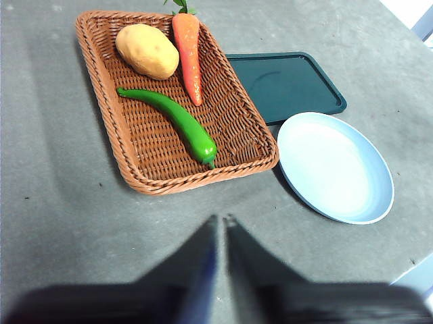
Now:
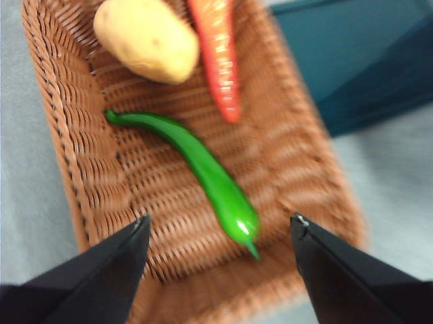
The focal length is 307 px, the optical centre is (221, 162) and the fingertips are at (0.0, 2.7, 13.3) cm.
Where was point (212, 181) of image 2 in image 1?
[188, 125]
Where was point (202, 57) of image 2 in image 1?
[180, 66]
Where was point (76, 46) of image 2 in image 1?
[99, 52]
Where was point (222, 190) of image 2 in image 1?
[194, 129]
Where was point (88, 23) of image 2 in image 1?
[108, 41]
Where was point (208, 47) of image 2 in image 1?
[185, 59]
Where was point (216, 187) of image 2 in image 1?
[190, 128]
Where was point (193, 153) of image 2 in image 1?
[176, 110]
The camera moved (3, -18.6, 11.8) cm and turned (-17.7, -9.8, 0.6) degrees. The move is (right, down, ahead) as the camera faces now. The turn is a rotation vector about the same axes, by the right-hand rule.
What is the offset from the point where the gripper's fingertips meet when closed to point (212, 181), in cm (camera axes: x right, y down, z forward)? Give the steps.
Match in image 1: (188, 125)
Lens distortion: small
Corrected for the turn = (188, 125) rotated by (17.7, 9.8, -0.6) degrees = (240, 22)
Shift in y = 22 - 181 = -159 px
Pixels from centre = 22 - 162 = -140 px
Depth = (focal length * move down - pixels from centre * move ahead) / shift = (307 * (-18.6) - (-140) * 11.8) / (-159) = (-5710.2 - (-1652)) / (-159) = -4058.2 / (-159) = 25.5 cm
Right of the camera = (x - centre x) * depth / focal length = (212 - 221) * 25.5 / 307 = -0.7 cm
Down from the camera = (y - centre y) * depth / focal length = (181 - 162) * 25.5 / 307 = 1.6 cm
Offset = (right, down, depth) - fingertips = (-0.7, 1.6, 25.5) - (0.0, 2.7, 13.3) = (-0.7, -1.1, 12.2) cm
Between the fingers? no
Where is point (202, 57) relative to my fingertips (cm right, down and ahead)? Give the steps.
Match in image 1: (180, 66)
Lens distortion: small
Corrected for the turn = (180, 66) rotated by (17.7, 9.8, -0.6) degrees = (229, -52)
Shift in y = -52 - 57 = -109 px
Pixels from centre = -52 - 162 = -214 px
Depth = (focal length * move down - pixels from centre * move ahead) / shift = (307 * (-18.6) - (-214) * 11.8) / (-109) = (-5710.2 - (-2525.2)) / (-109) = -3185 / (-109) = 29.2 cm
Right of the camera = (x - centre x) * depth / focal length = (202 - 221) * 29.2 / 307 = -1.8 cm
Down from the camera = (y - centre y) * depth / focal length = (57 - 162) * 29.2 / 307 = -10.0 cm
Offset = (right, down, depth) - fingertips = (-1.8, -10.0, 29.2) - (0.0, 2.7, 13.3) = (-1.8, -12.7, 15.9) cm
Between the fingers? no
